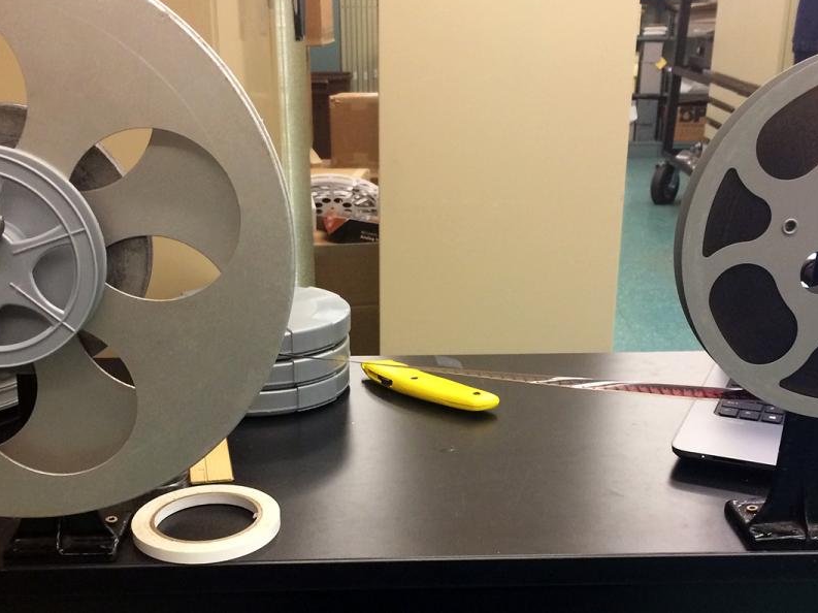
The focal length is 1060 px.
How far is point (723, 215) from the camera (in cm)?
72.3
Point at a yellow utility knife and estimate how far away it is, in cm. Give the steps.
Position in the image: (428, 385)
Edges: (362, 366), (498, 404)
Apparent span = √((498 - 362)² + (404 - 366)²) = 141 px
True span ≈ 13.3 cm
Distance = focal length × true span / apparent span = 1060 × 13.3 / 141 = 100.0 cm
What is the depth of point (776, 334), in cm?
74.8
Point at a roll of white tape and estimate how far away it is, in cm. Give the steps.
Position in the image: (213, 546)
Edges: (131, 531), (280, 516)
Apparent span = √((280 - 131)² + (531 - 516)²) = 150 px
True span ≈ 11.0 cm
Distance = focal length × true span / apparent span = 1060 × 11.0 / 150 = 77.7 cm
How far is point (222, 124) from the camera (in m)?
0.685
